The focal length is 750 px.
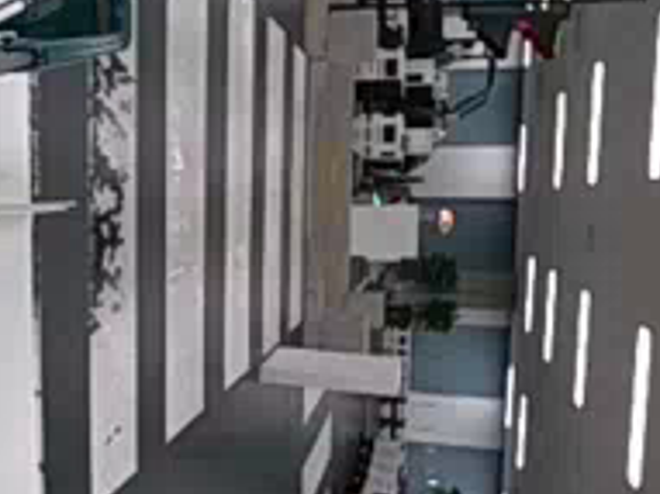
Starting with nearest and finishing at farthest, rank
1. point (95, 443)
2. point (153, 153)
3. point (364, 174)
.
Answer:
point (95, 443) → point (153, 153) → point (364, 174)

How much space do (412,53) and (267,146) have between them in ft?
16.771

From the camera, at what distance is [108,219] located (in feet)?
8.296

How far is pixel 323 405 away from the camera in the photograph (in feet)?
26.805

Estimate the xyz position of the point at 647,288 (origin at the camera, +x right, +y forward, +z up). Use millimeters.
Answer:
(2397, 6276, -331)

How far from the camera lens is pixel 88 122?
2.350m

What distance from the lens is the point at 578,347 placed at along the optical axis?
8.675 m

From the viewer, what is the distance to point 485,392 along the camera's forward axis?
529.09 inches

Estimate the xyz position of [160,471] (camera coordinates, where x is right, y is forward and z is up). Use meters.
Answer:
(-0.726, 3.116, -0.968)

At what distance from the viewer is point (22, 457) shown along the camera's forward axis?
618 millimetres

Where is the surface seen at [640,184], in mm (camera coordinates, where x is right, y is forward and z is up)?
(2478, 6662, 497)

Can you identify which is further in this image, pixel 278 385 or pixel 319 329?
pixel 319 329

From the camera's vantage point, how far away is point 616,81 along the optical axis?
7651 millimetres

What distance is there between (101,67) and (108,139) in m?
0.244

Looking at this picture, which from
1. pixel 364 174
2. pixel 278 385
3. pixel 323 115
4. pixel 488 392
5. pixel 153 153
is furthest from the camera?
pixel 488 392

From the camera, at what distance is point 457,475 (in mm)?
13526

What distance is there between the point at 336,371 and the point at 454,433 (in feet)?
29.638

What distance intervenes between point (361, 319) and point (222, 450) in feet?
13.096

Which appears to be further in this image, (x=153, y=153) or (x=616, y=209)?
(x=616, y=209)

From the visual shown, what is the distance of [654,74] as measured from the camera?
636.5 cm

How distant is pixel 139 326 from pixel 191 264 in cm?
67.8

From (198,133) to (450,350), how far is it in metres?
10.678

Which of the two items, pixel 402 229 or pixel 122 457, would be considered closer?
pixel 122 457
